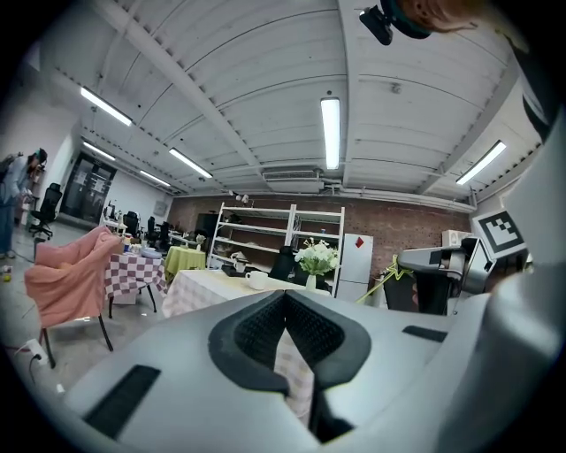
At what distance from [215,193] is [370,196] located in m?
4.73

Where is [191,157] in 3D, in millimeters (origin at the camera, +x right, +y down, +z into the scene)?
(-2382, -1793, 2834)

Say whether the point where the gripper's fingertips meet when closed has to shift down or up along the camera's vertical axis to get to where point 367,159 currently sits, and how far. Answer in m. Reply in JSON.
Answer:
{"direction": "up", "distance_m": 1.312}

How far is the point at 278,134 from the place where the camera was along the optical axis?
2024 mm

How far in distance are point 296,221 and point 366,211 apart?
1692mm

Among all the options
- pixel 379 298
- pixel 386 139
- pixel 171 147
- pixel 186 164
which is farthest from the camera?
pixel 186 164

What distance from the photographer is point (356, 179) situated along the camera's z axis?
9.147ft

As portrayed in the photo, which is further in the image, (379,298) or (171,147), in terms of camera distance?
(171,147)

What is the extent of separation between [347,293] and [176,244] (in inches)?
212.91

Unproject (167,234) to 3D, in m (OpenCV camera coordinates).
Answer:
(-3.646, 0.254, 3.428)

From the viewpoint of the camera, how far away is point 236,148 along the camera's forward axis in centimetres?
219.8

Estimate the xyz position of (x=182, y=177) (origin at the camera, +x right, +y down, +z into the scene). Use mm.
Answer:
(-3555, -1720, 3905)

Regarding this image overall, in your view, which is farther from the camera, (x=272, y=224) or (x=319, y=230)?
(x=272, y=224)

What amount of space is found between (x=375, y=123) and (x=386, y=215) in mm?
2074

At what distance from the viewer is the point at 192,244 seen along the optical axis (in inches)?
150.02

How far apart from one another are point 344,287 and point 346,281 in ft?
0.37

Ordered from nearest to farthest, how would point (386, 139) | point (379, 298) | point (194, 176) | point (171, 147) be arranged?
point (386, 139)
point (379, 298)
point (171, 147)
point (194, 176)

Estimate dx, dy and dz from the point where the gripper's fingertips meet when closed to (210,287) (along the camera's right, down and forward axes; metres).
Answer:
(-0.348, 0.239, 0.439)

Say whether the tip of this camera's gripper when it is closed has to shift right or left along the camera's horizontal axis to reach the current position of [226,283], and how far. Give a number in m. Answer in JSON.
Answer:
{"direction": "left", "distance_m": 0.323}

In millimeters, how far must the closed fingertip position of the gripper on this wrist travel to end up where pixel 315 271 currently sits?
663

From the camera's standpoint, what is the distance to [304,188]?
3125mm

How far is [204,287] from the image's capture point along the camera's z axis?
54.1 cm

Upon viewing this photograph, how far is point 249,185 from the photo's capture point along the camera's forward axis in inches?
158.01

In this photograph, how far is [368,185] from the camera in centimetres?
289.7

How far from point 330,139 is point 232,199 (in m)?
3.44

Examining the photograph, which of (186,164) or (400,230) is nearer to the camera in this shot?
(400,230)

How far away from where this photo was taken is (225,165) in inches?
124.08
